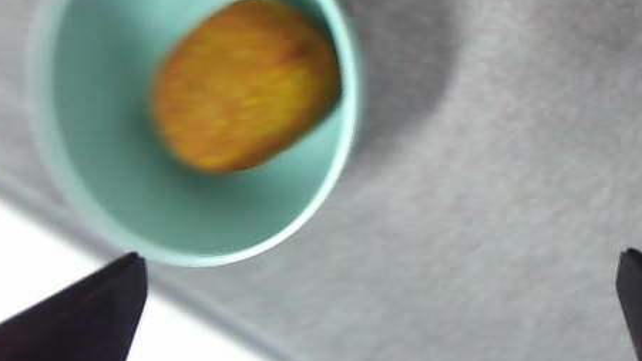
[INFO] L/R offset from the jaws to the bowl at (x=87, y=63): left by 4.4 inches
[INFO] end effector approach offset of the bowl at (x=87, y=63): 5.2 inches
